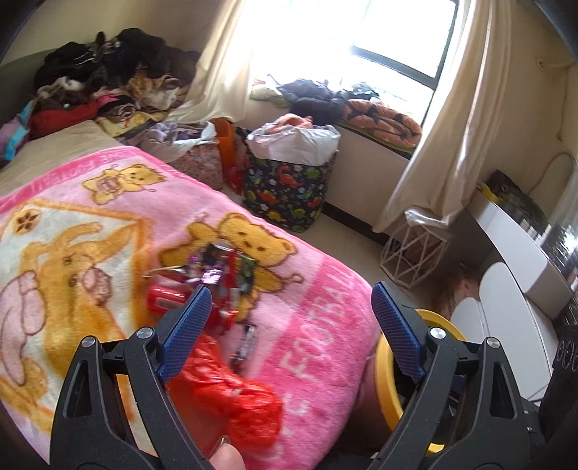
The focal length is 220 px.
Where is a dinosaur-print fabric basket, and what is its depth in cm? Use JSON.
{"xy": [284, 193], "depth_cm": 119.3}
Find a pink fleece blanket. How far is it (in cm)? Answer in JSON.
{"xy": [302, 313], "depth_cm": 31.0}
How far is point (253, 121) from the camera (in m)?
1.56
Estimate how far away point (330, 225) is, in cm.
154.1
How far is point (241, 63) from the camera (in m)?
1.29
